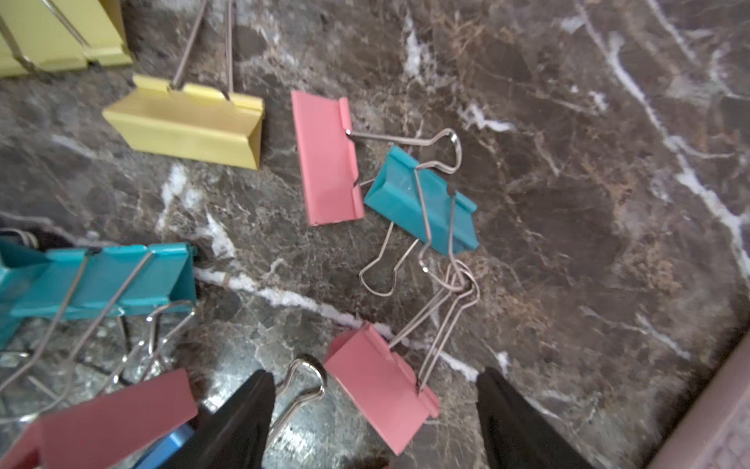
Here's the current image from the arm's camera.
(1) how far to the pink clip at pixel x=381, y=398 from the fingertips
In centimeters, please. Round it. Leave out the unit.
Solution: 2
